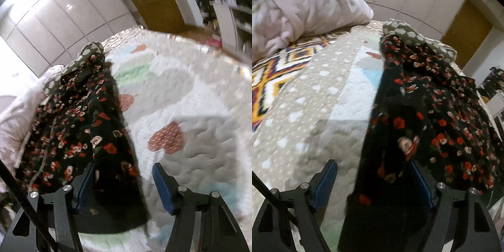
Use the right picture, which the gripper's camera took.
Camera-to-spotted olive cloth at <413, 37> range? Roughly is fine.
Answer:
Looks like 402 mm.
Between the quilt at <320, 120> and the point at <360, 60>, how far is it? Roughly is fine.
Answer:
Around 176 mm, point to point.
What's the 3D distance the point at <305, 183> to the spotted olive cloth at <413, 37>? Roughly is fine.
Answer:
Approximately 589 mm.
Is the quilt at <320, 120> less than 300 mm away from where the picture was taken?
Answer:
Yes.
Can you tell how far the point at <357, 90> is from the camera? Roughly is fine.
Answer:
Its depth is about 179 mm.
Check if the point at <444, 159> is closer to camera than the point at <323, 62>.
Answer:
Yes.
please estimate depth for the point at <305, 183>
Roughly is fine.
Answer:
I'd say 67 mm.
